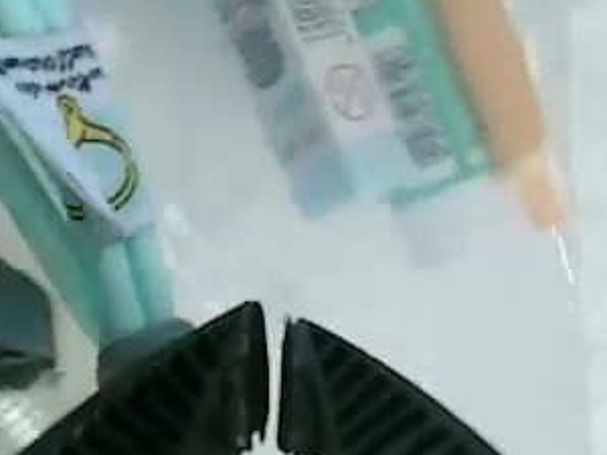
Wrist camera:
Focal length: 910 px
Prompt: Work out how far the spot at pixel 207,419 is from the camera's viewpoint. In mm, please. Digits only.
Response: 115

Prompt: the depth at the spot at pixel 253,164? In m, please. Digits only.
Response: 0.234

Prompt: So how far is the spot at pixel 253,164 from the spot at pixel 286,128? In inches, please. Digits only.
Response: 0.5

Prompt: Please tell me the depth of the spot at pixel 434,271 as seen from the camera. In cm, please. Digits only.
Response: 24.5

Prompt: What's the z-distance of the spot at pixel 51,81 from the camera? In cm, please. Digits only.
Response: 11.2

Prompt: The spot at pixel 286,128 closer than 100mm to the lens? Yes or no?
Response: no

